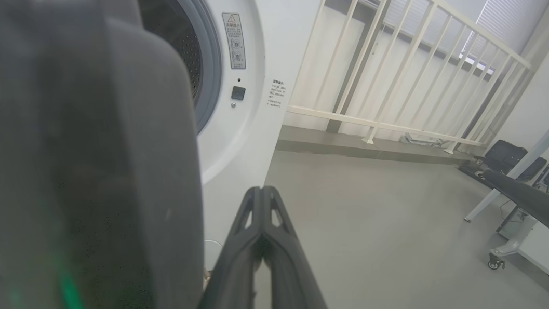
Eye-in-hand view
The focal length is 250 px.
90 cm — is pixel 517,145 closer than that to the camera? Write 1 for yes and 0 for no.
0
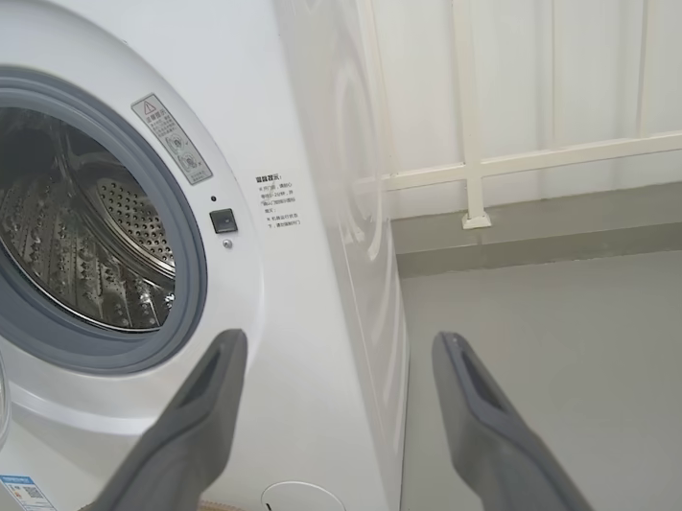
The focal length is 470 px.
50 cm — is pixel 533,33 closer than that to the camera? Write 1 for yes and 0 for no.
0
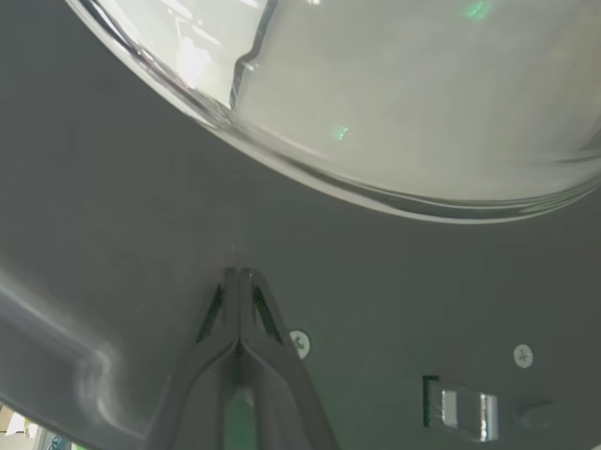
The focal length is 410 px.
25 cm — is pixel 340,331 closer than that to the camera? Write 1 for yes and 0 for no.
1
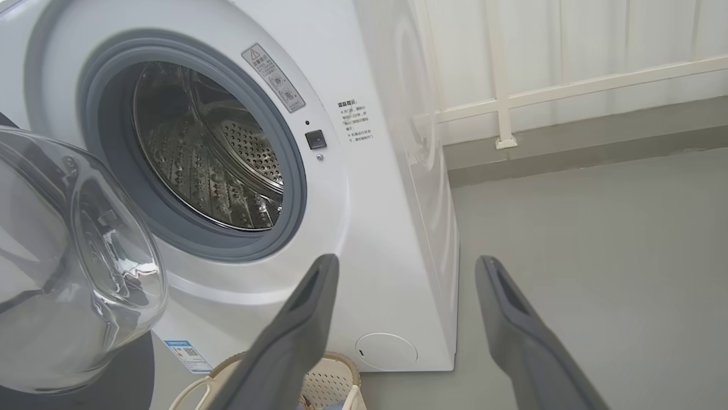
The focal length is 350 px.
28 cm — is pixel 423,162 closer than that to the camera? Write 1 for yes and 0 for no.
0
